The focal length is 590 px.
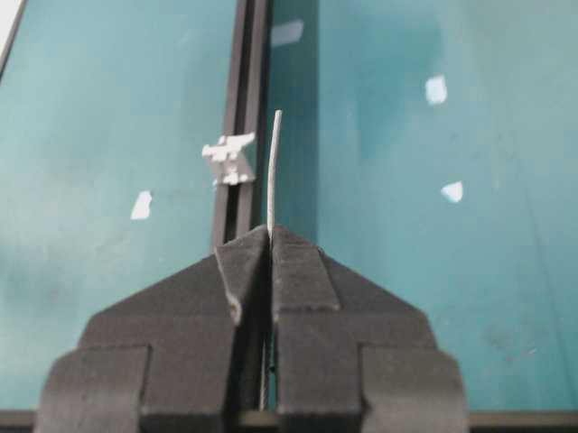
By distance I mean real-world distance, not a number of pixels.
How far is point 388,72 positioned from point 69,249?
0.22 metres

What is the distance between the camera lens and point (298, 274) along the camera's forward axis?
0.11 meters

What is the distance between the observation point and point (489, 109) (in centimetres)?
33.7

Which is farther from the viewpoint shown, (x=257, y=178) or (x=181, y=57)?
(x=181, y=57)

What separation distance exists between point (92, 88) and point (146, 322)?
37.1 cm

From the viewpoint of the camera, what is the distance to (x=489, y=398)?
26.1 centimetres

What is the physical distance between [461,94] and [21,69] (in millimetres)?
319

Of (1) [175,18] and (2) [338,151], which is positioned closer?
(2) [338,151]

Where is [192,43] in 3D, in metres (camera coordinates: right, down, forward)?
(-0.066, -0.129, 0.415)

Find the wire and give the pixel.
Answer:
(272, 166)

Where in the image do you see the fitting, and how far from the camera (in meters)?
(229, 157), 0.284 meters

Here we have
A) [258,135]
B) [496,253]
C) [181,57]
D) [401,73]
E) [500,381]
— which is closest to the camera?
[500,381]

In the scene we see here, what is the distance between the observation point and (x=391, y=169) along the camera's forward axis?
1.085 ft

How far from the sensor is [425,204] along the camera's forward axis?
31.5 centimetres

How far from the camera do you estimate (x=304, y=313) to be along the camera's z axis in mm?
84

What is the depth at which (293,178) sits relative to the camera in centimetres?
34.2

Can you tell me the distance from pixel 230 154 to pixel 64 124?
0.18 m

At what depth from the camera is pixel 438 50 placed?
1.204 feet

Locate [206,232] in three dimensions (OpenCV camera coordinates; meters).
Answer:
(-0.045, 0.004, 0.336)
